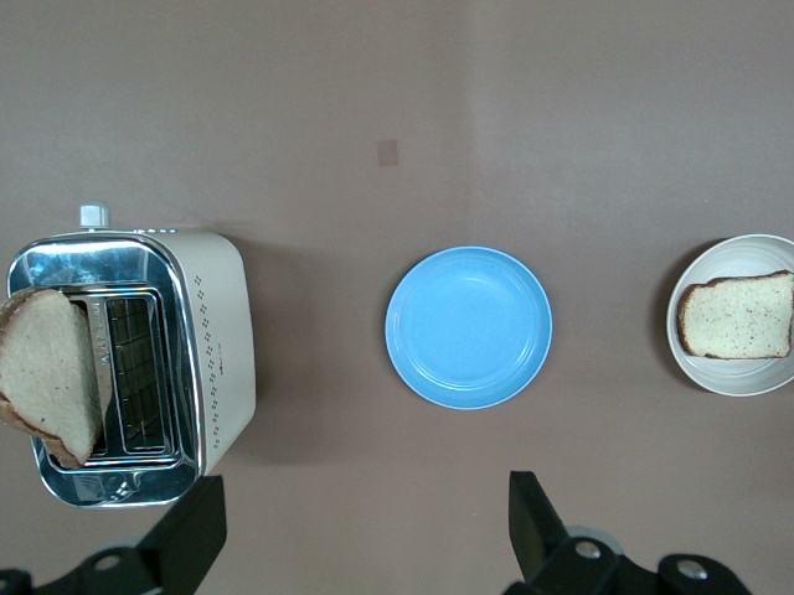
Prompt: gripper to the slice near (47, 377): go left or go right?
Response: Left

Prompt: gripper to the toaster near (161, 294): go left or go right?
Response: Left

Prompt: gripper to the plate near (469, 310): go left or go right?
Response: Right

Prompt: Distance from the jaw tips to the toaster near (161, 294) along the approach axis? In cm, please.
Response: 24.4 centimetres

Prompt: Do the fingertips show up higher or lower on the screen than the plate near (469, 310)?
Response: Lower

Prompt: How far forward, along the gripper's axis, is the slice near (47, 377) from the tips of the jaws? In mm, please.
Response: 214 millimetres

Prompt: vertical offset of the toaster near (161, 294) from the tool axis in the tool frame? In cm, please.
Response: Up: 4.8 centimetres

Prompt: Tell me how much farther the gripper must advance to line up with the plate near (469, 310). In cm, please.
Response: 42.3 centimetres

